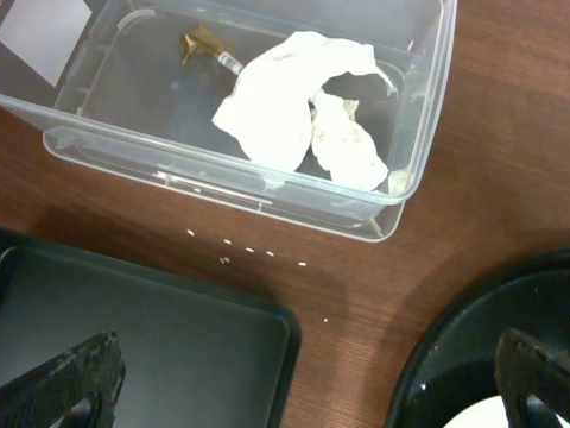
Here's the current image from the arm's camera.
[request] Estimate the true distance between the spot at <399, 366> and the spot at <403, 220>. Use cm.
[reply] Best guess: 12.2 centimetres.
[request] Estimate the real-world distance between the spot at <289, 163> and the spot at <394, 30>. Use cm.
[reply] approx 16.0 centimetres
[request] Depth estimate for the spot at <394, 30>, please. Use cm.
[reply] 34.7 centimetres.
